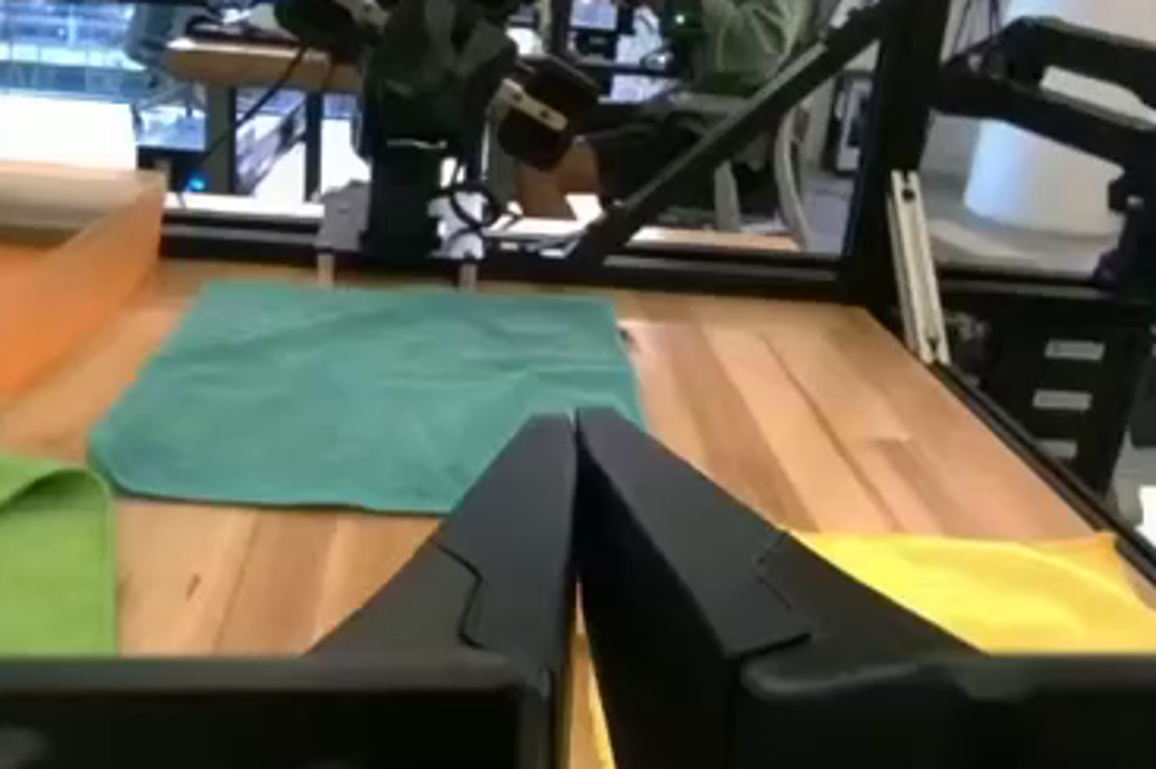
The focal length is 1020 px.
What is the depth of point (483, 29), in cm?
60.0
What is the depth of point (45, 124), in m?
3.943
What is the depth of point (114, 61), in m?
3.904
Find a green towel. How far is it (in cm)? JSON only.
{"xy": [326, 395], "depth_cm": 56.1}
